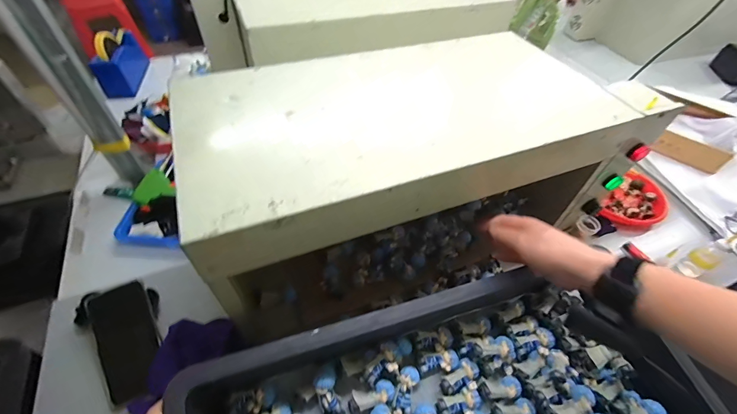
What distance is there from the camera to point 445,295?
0.43 m

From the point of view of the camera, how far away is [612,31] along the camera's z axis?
1.24 metres

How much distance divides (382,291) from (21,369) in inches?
19.27

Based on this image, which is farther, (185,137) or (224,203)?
(185,137)

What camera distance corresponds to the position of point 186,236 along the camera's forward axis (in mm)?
293

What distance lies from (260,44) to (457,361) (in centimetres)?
60.6

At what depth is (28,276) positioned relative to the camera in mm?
655

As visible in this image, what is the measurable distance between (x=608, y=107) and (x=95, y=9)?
2.56m

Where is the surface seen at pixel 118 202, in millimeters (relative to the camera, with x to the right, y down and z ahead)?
(-510, -9, 683)

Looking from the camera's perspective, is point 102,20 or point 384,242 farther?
point 102,20

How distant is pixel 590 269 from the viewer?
1.128ft

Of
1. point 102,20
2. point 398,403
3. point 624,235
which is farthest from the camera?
point 102,20

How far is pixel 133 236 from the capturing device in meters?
0.59

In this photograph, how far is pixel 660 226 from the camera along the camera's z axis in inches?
27.32

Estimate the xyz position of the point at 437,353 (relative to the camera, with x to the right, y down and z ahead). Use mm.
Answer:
(96, 204, 467)

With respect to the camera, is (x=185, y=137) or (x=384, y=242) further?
(x=384, y=242)

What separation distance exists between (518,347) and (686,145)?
2.422 feet

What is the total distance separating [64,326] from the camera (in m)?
0.49

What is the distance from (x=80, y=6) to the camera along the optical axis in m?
1.86

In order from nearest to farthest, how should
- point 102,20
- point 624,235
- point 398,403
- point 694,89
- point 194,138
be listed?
point 194,138, point 398,403, point 624,235, point 694,89, point 102,20

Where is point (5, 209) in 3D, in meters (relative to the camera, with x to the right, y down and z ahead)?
(-0.681, 0.005, 0.628)

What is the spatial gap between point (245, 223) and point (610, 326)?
1.226 feet

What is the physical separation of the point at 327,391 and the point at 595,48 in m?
1.44
